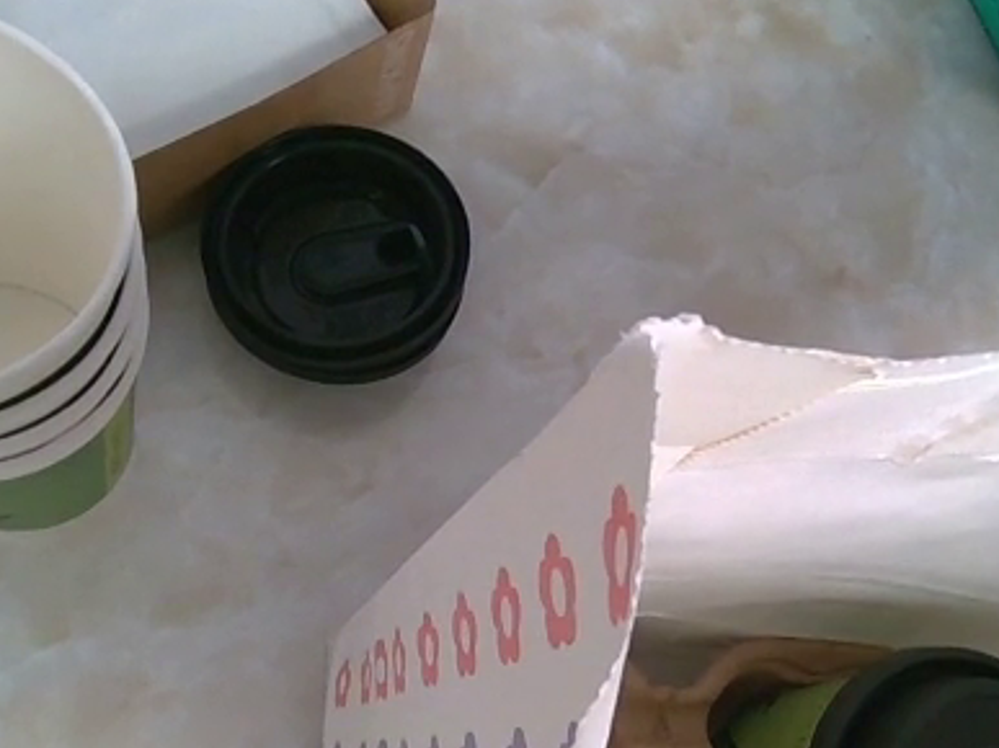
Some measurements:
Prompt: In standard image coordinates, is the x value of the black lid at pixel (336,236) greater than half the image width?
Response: no

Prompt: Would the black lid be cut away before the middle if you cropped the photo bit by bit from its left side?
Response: yes

